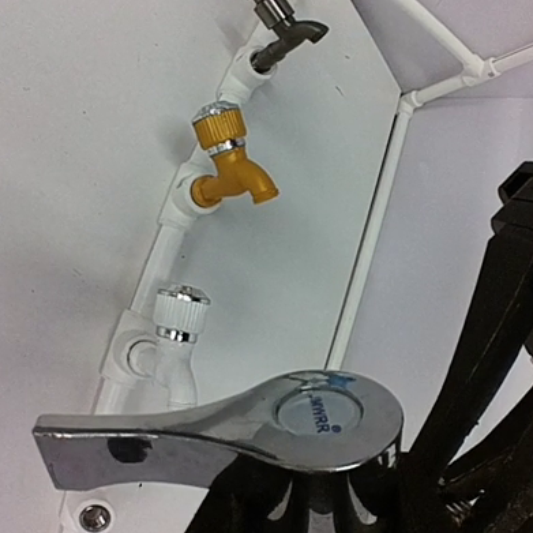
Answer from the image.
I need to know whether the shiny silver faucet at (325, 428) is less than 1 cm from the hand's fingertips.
Nope
